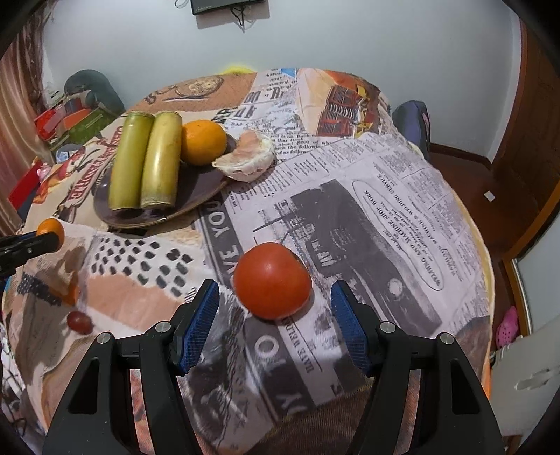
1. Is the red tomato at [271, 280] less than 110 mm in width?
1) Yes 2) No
1)
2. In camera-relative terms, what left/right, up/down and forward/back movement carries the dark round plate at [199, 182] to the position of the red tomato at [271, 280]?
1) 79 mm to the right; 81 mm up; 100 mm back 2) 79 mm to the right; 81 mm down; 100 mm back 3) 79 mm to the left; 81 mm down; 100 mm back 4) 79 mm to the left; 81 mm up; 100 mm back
2)
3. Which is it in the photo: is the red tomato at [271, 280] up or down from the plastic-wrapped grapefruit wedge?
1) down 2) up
1)
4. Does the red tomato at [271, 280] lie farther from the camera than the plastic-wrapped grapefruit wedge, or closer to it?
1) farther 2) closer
2)
